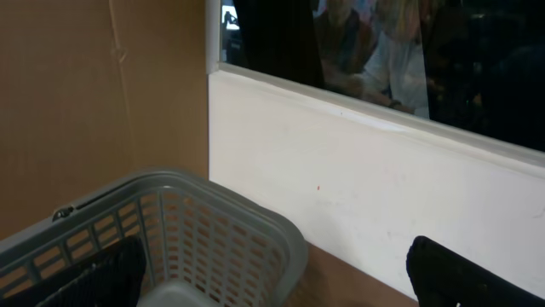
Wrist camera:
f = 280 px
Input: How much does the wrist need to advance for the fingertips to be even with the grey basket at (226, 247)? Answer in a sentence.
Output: The grey basket lies ahead of the gripper tips, along the gripper axis, by 10.2 inches.
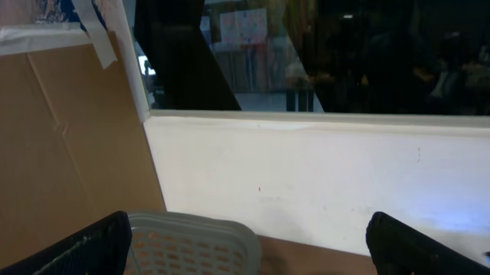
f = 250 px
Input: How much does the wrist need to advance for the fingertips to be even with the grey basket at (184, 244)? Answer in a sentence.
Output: The grey basket lies ahead of the gripper tips, along the gripper axis, by 9.6 inches.
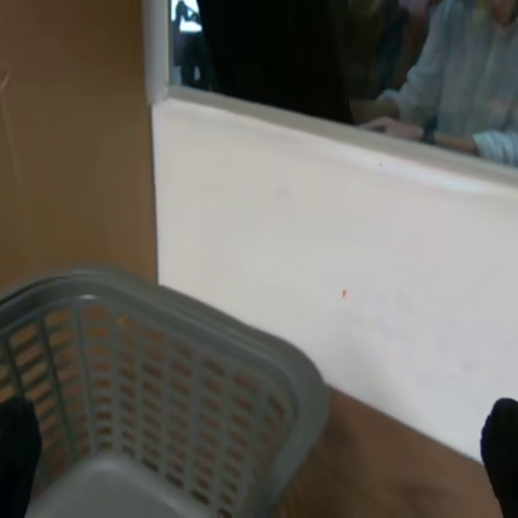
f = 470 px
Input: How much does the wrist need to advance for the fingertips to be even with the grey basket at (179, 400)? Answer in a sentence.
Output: The grey basket lies ahead of the gripper tips, along the gripper axis, by 11.3 inches.
